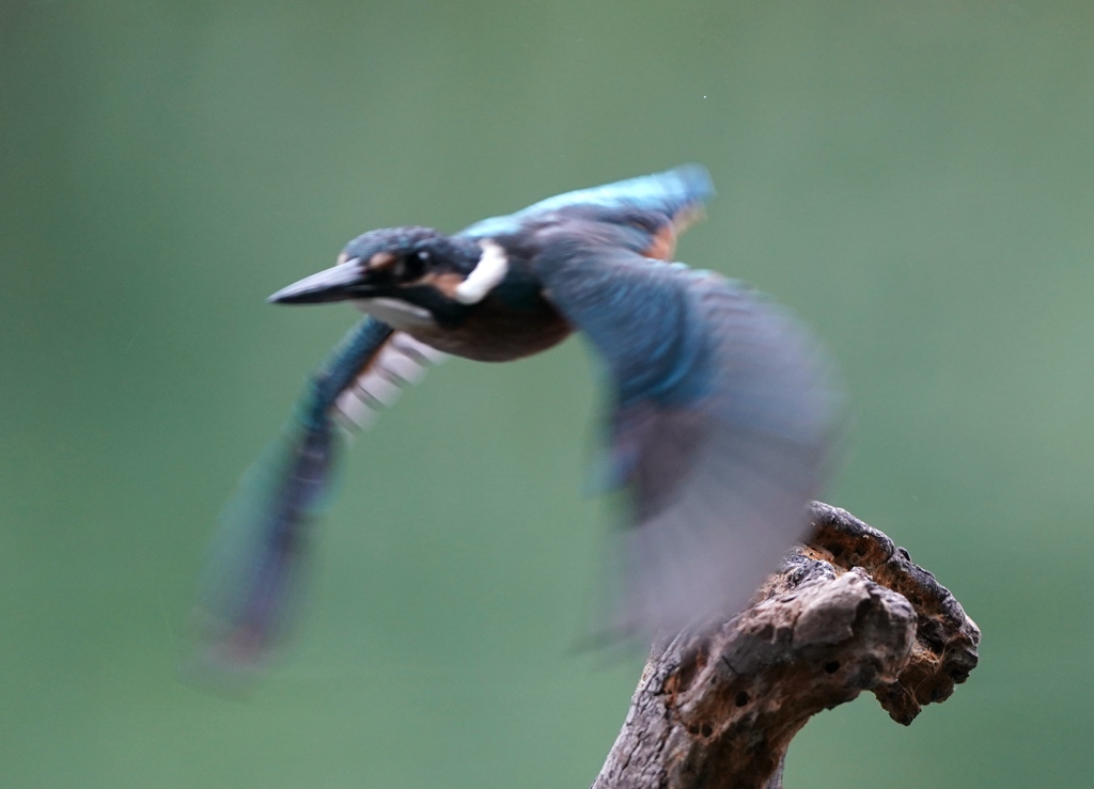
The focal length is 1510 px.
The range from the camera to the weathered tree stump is 306 millimeters.
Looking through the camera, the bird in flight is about 292 millimeters away.
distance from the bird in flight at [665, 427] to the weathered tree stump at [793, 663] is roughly 57 millimeters
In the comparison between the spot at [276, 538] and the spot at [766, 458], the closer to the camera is the spot at [766, 458].
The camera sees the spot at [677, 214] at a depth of 376 millimeters.
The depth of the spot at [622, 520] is 287 millimeters.
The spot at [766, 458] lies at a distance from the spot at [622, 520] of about 30 millimeters.
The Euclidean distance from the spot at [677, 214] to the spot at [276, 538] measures 127 millimeters.
